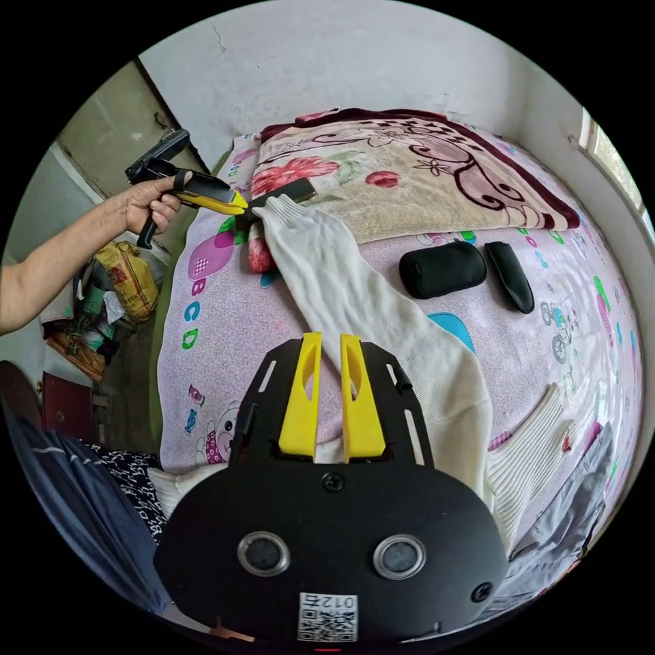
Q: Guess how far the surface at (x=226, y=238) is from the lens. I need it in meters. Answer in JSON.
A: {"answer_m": 0.440}
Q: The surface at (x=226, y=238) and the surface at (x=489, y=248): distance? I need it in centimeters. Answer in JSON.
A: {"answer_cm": 64.7}
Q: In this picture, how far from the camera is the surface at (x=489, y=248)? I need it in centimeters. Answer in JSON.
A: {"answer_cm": 30.0}
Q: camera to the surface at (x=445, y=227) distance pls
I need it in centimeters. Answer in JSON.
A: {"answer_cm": 32.7}
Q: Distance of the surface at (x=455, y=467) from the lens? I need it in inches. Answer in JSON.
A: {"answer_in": 7.8}
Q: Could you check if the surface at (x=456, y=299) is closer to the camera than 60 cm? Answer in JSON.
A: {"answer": true}
